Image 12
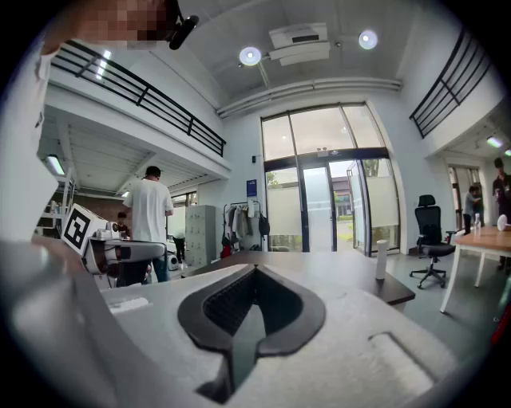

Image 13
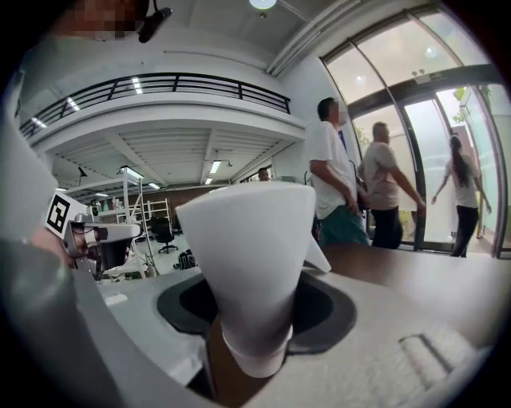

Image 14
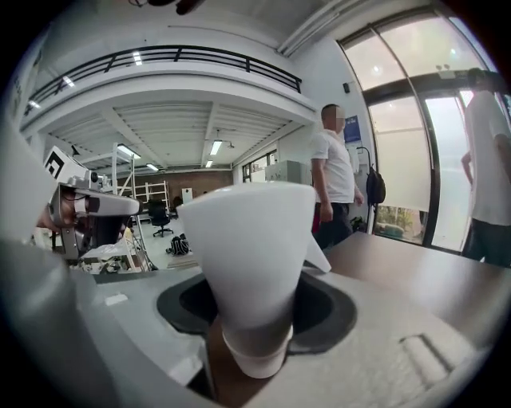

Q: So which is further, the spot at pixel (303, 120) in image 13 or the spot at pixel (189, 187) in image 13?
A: I'd go with the spot at pixel (189, 187) in image 13.
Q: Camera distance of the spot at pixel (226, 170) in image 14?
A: Maybe 5.86 metres.
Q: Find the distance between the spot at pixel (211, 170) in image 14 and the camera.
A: It's 5.55 metres away.
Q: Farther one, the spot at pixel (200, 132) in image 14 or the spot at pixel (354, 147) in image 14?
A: I'd go with the spot at pixel (200, 132) in image 14.
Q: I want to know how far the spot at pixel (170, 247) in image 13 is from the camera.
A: It's roughly 3.34 metres from the lens.
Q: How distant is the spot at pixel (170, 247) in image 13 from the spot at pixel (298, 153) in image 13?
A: Close to 4.71 metres.
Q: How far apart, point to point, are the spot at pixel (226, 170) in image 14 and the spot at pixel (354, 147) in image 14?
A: Estimated: 5.47 metres.
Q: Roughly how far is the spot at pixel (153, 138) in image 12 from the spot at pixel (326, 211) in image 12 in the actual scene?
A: Estimated: 3.66 metres.
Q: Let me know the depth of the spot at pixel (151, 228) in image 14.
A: About 3.48 metres.
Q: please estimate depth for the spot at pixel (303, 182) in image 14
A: I'd estimate 2.56 metres.
